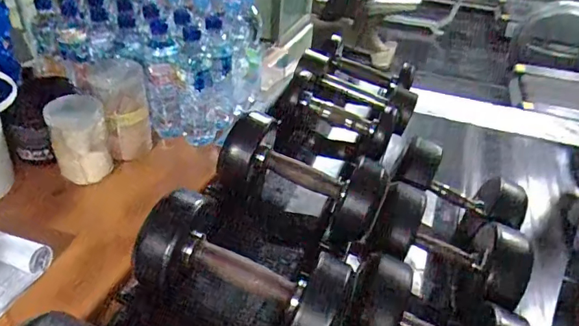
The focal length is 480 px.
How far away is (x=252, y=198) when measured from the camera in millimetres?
733

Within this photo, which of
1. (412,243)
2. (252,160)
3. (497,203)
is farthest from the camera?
(497,203)

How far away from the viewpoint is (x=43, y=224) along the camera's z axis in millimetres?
768

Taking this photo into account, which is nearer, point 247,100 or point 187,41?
point 187,41

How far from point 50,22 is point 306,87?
57.1 centimetres

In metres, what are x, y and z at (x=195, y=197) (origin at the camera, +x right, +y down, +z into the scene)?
(-0.111, 0.040, 0.559)

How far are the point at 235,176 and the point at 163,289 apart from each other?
234mm

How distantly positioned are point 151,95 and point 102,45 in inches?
5.96

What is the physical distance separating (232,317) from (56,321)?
7.31 inches

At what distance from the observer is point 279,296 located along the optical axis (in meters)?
0.53

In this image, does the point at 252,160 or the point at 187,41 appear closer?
the point at 252,160

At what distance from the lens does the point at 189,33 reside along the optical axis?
3.034ft

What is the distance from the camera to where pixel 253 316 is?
52.7 cm

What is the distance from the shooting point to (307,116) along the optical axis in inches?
36.11

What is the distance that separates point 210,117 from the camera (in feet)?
3.26

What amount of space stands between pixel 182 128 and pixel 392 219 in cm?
47.3

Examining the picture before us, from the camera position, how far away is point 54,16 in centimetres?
100.0

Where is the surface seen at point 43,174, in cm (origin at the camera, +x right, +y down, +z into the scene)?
(-44.0, 2.0, 85.4)

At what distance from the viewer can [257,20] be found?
1.10 meters

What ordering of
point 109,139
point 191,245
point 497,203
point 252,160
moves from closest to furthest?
point 191,245
point 252,160
point 109,139
point 497,203

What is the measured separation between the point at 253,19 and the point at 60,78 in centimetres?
43.3

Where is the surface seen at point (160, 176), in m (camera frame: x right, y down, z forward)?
(-0.233, 0.024, 0.863)

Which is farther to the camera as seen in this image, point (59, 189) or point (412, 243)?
point (412, 243)
